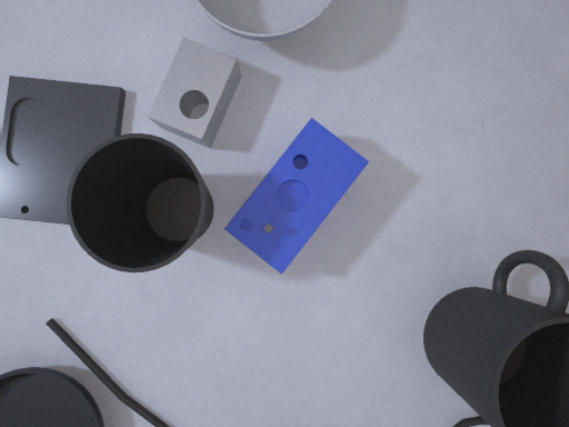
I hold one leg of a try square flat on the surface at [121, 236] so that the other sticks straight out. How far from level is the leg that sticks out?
9°
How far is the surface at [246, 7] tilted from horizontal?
0°
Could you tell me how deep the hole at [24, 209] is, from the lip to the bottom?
0.5 cm
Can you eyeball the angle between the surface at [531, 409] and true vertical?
0°
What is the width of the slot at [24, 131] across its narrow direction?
2.8 cm
